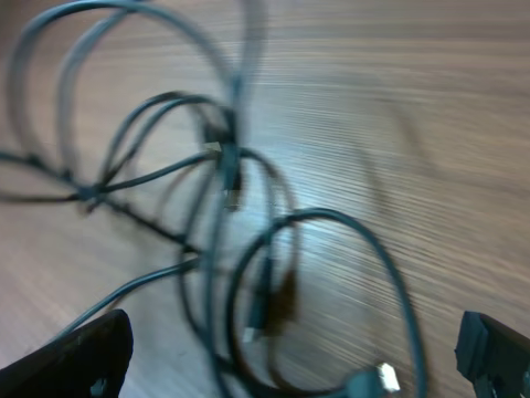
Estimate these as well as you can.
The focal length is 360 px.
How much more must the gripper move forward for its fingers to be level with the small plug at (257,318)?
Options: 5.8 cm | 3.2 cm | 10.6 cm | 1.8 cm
10.6 cm
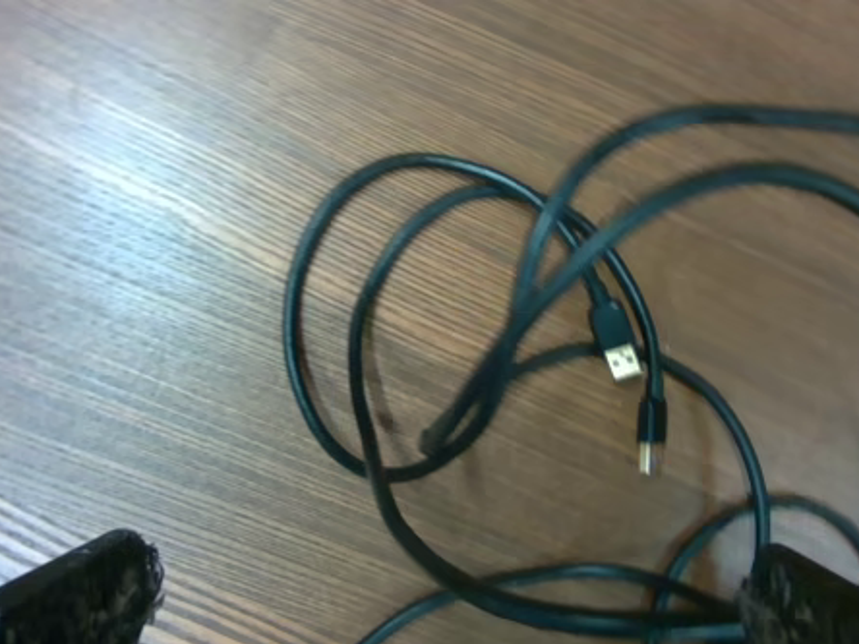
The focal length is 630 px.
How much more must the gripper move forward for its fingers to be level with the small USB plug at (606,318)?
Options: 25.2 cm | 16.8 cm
16.8 cm
